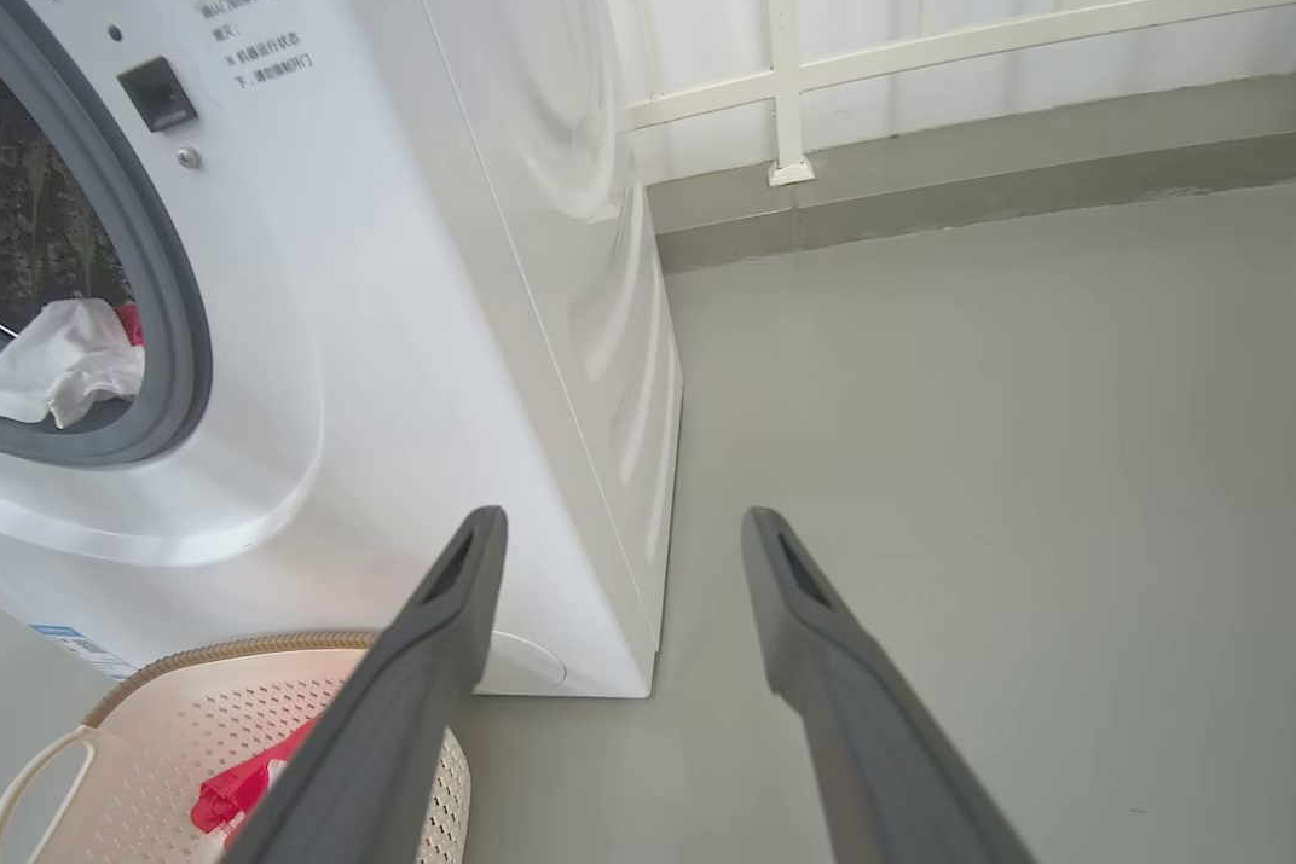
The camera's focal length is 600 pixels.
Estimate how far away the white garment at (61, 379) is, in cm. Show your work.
Physical span ≈ 8.7 cm
Opposite edges: (22, 421), (118, 320)
Apparent span = √((118 − 22)² + (421 − 320)²) = 139 px
Depth = focal length × physical span ÷ apparent span = 600 × 8.7 ÷ 139 = 37.6 cm
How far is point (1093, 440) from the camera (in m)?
0.559
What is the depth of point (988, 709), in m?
0.418
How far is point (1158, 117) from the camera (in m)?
0.874
